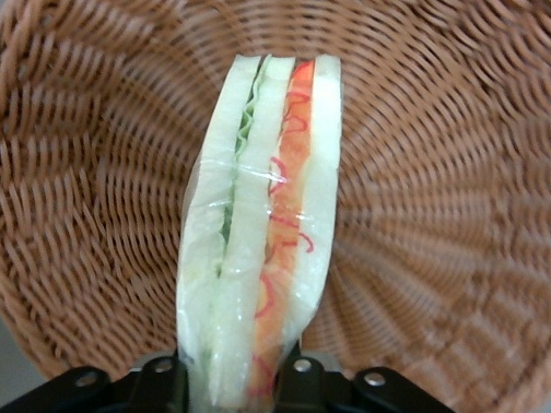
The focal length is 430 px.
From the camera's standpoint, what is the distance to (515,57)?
183 mm

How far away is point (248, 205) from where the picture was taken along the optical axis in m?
0.142

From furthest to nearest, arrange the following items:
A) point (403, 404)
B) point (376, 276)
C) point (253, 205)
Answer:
1. point (376, 276)
2. point (253, 205)
3. point (403, 404)

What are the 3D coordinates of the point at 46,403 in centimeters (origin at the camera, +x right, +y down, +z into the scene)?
(-5.5, 4.7, 10.2)

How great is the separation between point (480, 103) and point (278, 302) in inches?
5.93

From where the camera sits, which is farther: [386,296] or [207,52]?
[386,296]

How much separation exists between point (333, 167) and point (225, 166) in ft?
0.125

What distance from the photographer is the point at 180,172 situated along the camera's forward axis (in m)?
0.225

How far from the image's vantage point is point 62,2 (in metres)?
0.171

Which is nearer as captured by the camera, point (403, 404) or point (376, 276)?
point (403, 404)

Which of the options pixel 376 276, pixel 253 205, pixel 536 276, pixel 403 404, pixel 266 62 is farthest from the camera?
pixel 376 276

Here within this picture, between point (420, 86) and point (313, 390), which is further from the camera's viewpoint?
point (420, 86)

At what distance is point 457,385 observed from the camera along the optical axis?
0.221m

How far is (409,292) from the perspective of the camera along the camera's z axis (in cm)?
23.7

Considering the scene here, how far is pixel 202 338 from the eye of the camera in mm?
128

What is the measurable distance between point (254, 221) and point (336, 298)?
0.118 metres

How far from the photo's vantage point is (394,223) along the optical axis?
227 millimetres

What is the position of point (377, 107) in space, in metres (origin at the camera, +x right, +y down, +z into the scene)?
(0.051, -0.050, 0.212)

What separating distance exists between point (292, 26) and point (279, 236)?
4.64 inches

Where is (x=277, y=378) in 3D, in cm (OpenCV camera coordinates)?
(0.0, 5.1, 12.6)

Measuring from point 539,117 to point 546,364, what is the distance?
0.377 feet

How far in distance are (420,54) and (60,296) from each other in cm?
21.9

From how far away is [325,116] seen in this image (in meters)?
0.158
